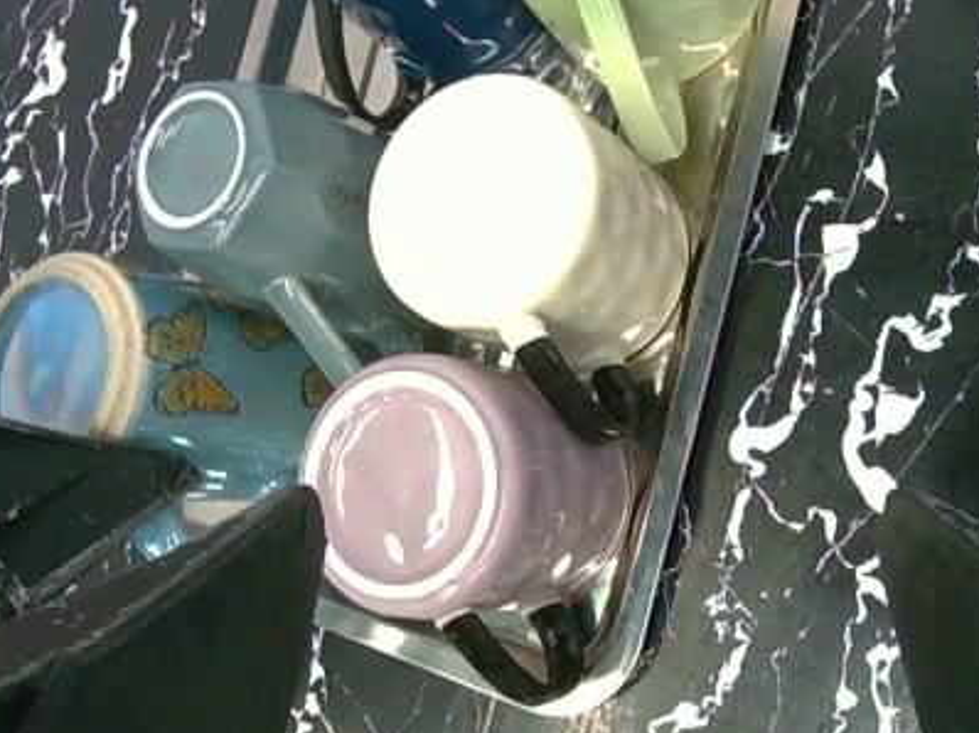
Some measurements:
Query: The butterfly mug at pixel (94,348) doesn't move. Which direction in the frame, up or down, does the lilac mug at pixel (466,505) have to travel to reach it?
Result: up
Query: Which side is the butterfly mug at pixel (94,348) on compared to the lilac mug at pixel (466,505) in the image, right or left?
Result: left
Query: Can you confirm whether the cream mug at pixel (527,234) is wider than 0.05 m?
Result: yes
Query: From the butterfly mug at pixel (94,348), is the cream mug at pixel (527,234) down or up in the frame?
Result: up
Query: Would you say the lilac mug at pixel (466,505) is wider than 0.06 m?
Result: yes
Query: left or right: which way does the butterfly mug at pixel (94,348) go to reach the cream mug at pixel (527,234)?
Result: right
